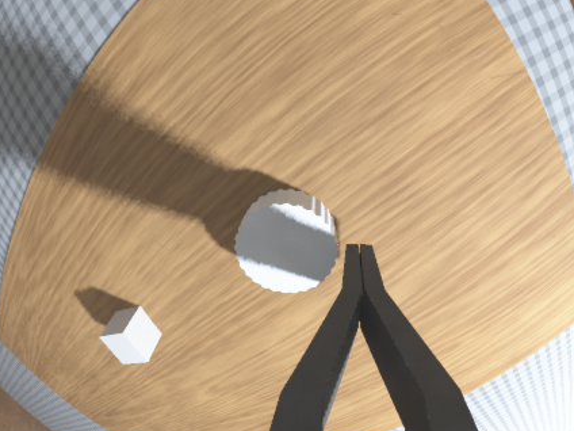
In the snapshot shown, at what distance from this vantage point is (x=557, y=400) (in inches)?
7.80

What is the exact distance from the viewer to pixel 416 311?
0.485 ft

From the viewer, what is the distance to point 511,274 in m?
0.134

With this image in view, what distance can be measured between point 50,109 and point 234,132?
10.5 centimetres

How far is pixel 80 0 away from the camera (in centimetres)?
10.0

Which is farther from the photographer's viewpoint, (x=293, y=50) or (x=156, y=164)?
(x=156, y=164)

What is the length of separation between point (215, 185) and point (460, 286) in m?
0.129

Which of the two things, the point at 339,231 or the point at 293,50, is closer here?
the point at 293,50

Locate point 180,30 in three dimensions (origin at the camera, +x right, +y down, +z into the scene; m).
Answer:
(-0.044, -0.071, 0.104)

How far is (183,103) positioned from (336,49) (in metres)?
0.063

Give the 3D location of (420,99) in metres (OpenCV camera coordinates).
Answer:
(0.050, -0.045, 0.106)

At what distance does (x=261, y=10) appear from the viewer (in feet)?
0.322

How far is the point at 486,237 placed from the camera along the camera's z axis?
4.98 inches

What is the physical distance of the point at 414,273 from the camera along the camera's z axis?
0.138 m

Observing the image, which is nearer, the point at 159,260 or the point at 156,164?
the point at 156,164

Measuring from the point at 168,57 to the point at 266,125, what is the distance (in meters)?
0.050

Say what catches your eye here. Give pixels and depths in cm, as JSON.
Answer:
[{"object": "block", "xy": [131, 335], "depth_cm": 15.0}, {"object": "cap", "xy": [287, 241], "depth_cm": 11.9}]

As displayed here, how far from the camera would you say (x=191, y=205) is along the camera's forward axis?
13.4 centimetres
